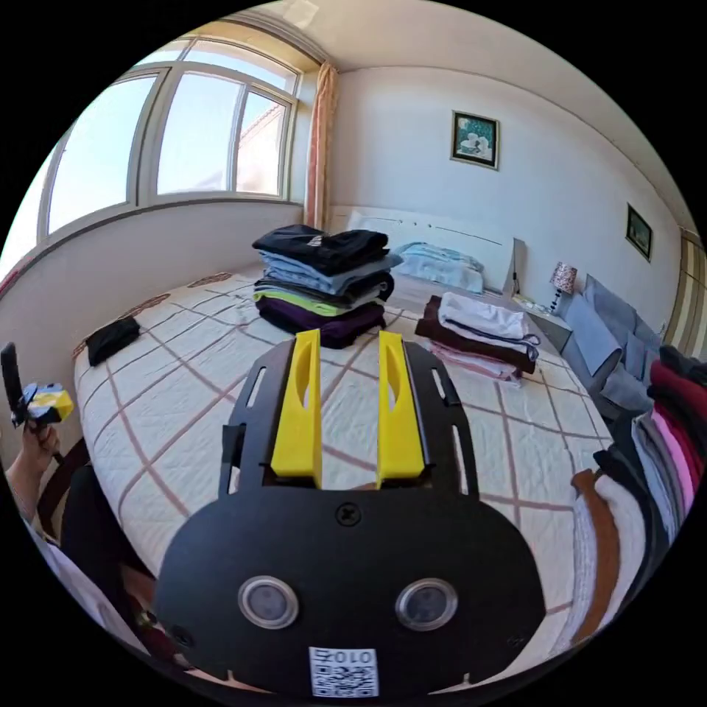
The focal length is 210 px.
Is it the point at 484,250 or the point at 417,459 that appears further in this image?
the point at 484,250

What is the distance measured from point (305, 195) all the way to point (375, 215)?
0.677 metres

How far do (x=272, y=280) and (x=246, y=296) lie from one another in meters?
0.275

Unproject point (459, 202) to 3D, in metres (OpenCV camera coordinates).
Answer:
(0.942, -1.380, 1.354)

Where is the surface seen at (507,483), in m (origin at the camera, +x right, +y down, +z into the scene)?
(0.246, 0.196, 0.239)

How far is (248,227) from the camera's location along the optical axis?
1.179 m

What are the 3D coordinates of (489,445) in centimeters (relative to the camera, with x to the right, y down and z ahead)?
(24.3, 15.2, 30.1)

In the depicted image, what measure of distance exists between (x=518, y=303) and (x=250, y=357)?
71.98 inches

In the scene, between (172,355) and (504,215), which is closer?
(172,355)

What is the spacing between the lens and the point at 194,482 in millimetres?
204

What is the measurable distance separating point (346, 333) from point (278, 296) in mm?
248

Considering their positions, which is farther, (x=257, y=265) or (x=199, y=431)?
(x=257, y=265)

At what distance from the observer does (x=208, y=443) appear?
0.842 feet

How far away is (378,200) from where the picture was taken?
1.604m

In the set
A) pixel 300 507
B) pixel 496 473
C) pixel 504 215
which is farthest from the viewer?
pixel 504 215

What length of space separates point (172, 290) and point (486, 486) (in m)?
1.445

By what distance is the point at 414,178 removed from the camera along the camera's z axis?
4.549 feet

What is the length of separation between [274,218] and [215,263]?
0.642 meters

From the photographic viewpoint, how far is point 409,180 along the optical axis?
1.412m

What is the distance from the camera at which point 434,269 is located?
1.336 metres

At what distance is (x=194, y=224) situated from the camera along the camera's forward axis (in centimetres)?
82.6

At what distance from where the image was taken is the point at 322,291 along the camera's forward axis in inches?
19.10

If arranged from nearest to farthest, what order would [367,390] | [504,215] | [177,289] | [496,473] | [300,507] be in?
[300,507] → [496,473] → [367,390] → [177,289] → [504,215]
